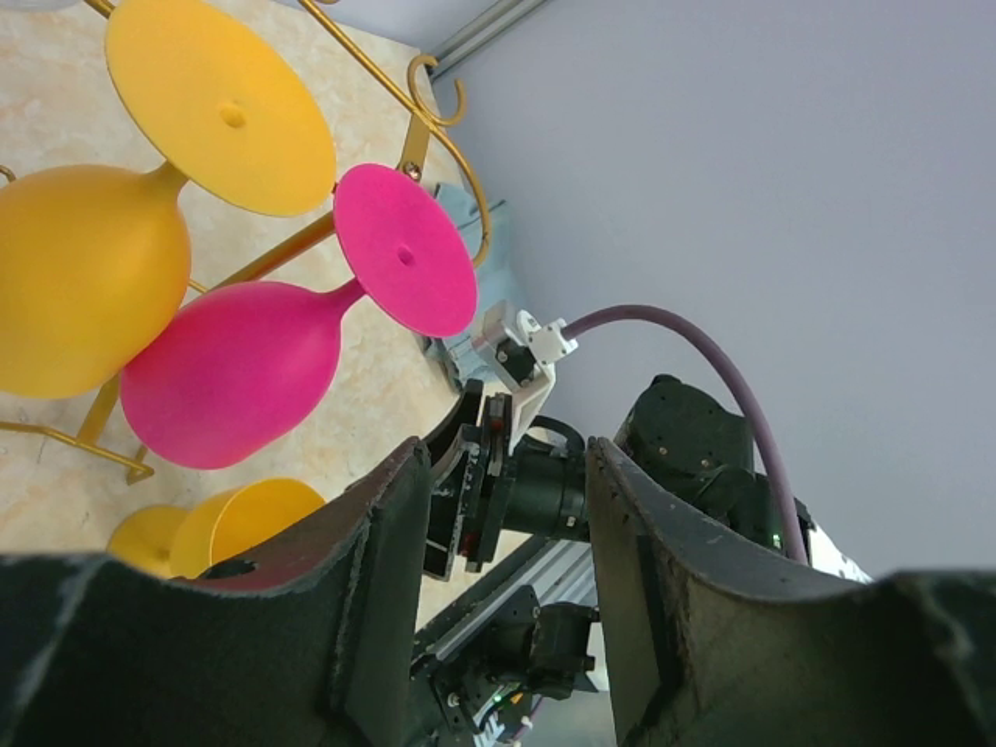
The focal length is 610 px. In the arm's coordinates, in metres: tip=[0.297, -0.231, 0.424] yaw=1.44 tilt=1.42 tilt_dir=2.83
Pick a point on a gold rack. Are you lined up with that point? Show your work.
Gold rack: pixel (427, 125)
Where the gripper would land, going straight down: (34, 588)
Offset right in the image ~ 0.022 m
Offset up in the image ~ 0.186 m
Image right, in the arm's axes = (cos(yaw), sin(yaw)) = (cos(1.44), sin(1.44)) = (0.130, 0.991)
Image up, in the arm's axes = (-sin(yaw), cos(yaw)) = (-0.991, 0.130)
Move = offset right * image right + offset up * image up = 0.022 * (0.130, 0.991) + 0.186 * (-0.991, 0.130) = (-0.181, 0.046) m
New position = tip + move = (0.297, -0.231) + (-0.181, 0.046) = (0.116, -0.185) m
Length of the move = sqrt((-0.181)**2 + 0.046**2) = 0.187 m
Lined up (within 0.02 m)? 0.187 >= 0.02, so no
